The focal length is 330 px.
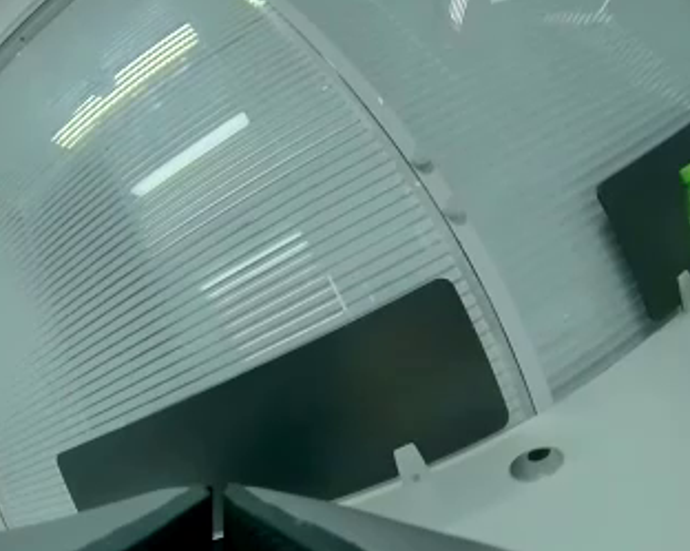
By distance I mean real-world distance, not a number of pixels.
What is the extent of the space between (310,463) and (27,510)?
74.0 centimetres

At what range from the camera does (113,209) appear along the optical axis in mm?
558

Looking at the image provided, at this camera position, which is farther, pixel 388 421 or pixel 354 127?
pixel 354 127

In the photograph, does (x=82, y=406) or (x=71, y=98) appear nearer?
(x=82, y=406)

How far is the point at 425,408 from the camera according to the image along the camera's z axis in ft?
1.559

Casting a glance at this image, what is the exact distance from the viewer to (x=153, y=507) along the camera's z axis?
67 millimetres

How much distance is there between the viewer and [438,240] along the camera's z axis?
548 millimetres

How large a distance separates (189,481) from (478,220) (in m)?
0.627

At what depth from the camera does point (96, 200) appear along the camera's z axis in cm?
56.1

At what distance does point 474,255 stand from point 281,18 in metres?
0.584

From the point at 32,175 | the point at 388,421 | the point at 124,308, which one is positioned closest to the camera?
the point at 388,421

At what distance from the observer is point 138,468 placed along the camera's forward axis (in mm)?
438

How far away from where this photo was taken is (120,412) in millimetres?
486

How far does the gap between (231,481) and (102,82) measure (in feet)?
3.029

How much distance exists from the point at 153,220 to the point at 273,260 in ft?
0.817

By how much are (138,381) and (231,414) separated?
0.205m

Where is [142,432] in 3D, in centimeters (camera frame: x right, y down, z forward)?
(-32.8, 26.8, 44.9)

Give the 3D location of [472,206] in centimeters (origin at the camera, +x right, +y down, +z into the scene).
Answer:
(20.1, -10.7, 55.2)

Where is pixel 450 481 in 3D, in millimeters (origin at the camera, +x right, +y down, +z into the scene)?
(158, 265, 418)

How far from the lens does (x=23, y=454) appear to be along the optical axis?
0.453 meters

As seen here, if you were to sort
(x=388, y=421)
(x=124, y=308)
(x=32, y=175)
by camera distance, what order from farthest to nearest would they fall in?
(x=32, y=175) > (x=124, y=308) > (x=388, y=421)

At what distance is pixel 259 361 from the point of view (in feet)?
1.689
